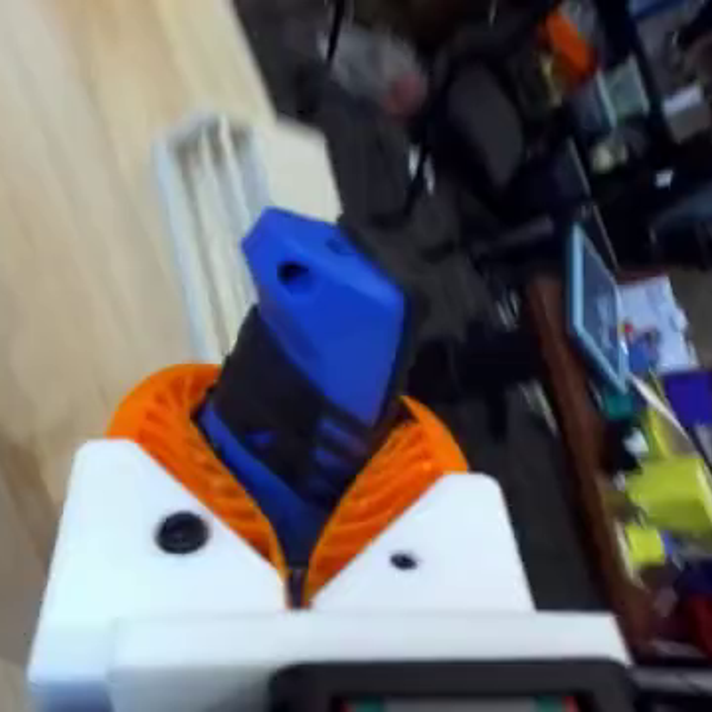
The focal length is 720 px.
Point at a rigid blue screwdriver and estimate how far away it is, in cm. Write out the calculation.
Pixel: (307, 386)
Endpoints: (221, 374), (384, 415)
Span in pixels = sqrt((384 - 221)^2 + (415 - 374)^2) = 168 px
Physical span ≈ 3.9 cm
Depth = focal length * physical span / span in pixels = 720 * 3.9 / 168 = 16.7 cm
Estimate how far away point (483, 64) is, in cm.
218.3
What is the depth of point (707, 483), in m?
1.372
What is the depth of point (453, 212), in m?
3.189
